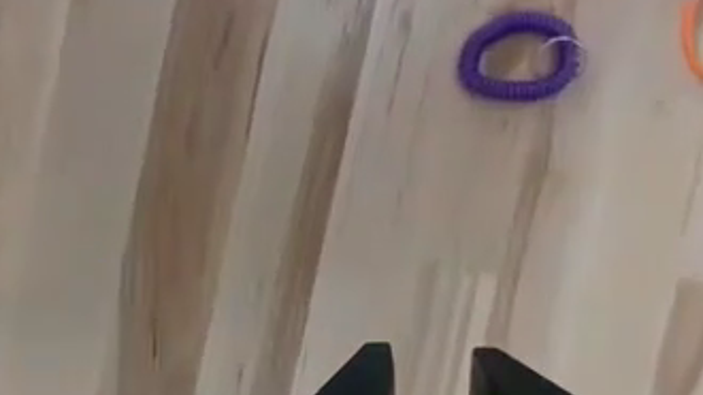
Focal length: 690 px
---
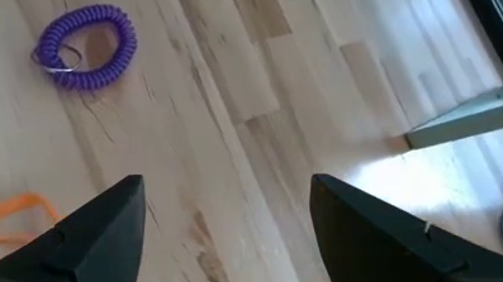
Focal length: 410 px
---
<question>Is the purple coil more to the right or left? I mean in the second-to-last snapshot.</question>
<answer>right</answer>
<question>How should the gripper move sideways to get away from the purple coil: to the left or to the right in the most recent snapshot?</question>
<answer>right</answer>
